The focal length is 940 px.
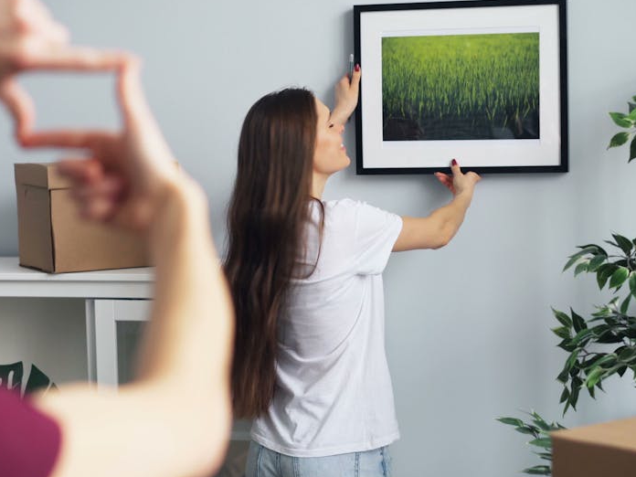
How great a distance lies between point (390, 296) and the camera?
2589 mm

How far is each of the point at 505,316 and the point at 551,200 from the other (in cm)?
33

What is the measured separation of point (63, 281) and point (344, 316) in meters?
0.70

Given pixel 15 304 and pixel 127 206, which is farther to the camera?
pixel 15 304

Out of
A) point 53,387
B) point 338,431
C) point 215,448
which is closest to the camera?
point 215,448

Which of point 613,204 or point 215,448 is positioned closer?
point 215,448

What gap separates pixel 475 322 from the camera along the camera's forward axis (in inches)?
101

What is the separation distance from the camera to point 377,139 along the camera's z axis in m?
2.53

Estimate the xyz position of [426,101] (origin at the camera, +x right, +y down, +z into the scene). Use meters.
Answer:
(0.28, -0.36, 2.52)

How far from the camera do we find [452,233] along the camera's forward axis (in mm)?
2423

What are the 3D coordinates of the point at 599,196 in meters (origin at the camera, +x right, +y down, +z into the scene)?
(0.73, -0.11, 2.52)

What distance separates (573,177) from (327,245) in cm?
80

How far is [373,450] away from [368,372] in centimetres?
17

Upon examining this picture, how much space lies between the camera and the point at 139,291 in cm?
226

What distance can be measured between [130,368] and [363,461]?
642 millimetres

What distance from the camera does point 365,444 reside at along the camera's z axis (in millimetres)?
2101

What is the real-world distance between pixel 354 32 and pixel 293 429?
1.06m

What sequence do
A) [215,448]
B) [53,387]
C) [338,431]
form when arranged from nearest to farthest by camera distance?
1. [215,448]
2. [338,431]
3. [53,387]

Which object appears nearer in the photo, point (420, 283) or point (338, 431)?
point (338, 431)

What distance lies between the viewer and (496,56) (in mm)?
2491

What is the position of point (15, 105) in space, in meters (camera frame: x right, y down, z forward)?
(-0.21, -0.09, 0.63)

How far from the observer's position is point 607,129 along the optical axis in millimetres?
2509

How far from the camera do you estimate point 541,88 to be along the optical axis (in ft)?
8.16
